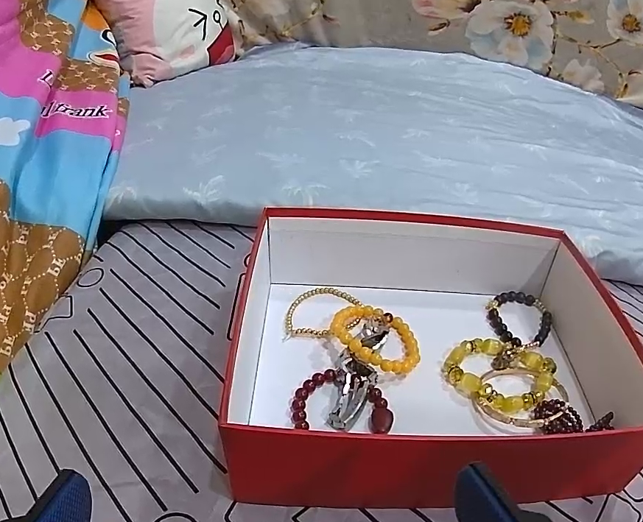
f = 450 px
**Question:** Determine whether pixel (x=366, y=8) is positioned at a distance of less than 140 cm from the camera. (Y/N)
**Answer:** Y.

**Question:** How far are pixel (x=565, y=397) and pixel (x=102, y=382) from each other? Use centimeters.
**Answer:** 29.0 cm.

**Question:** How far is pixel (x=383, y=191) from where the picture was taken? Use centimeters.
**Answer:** 40.7 cm.

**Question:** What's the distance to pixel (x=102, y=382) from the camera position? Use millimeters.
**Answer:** 247 mm.

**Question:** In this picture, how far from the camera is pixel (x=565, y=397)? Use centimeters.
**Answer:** 24.6 cm.

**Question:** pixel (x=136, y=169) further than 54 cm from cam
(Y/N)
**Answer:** N.

